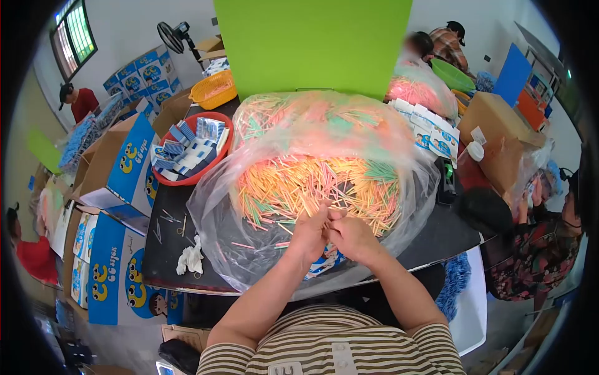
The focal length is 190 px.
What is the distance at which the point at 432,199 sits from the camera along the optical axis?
419 mm

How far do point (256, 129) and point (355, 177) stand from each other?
1.002 feet

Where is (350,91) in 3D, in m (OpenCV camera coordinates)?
(0.201, -0.379, 0.690)

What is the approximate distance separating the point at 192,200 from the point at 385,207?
48.0 centimetres

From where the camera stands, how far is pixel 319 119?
0.52m

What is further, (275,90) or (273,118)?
(275,90)

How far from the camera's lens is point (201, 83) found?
0.75 meters

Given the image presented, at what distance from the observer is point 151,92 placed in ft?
4.67

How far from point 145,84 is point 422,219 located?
2444 mm

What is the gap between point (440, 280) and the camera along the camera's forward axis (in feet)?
1.31

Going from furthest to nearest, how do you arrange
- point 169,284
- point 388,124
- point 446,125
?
point 446,125
point 388,124
point 169,284

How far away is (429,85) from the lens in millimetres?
630

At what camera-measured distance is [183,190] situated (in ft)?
1.74

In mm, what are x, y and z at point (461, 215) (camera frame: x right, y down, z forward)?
(533, 94, 466)

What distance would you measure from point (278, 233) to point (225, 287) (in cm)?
19.6

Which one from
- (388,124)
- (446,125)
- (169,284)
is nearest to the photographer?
(169,284)

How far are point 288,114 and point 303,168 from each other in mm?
159

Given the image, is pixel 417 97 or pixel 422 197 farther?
pixel 417 97

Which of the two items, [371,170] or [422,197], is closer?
[422,197]

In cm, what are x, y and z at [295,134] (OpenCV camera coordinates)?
(-1.1, -13.6, 49.3)

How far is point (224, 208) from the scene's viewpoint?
1.605 feet

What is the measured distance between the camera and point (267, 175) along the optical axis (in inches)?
20.46

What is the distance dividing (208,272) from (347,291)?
54.5 cm
